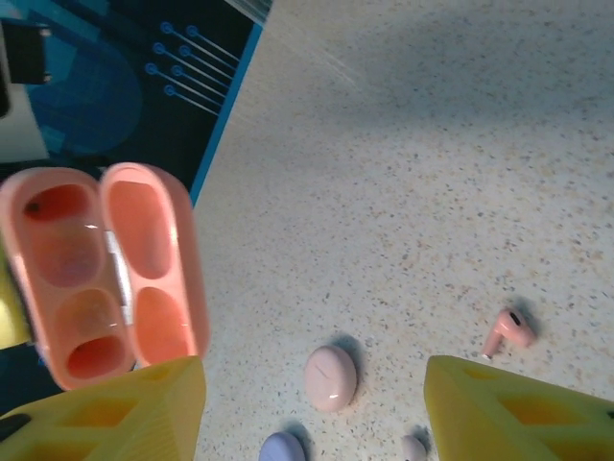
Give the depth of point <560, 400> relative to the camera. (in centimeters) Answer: About 6.7 centimeters.
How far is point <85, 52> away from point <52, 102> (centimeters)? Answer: About 9.4 centimeters.
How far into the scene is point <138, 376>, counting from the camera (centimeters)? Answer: About 7.8 centimeters.
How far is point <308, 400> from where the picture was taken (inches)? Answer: About 12.6 inches.
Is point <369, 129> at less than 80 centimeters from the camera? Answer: Yes.
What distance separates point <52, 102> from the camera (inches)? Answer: About 22.5 inches.
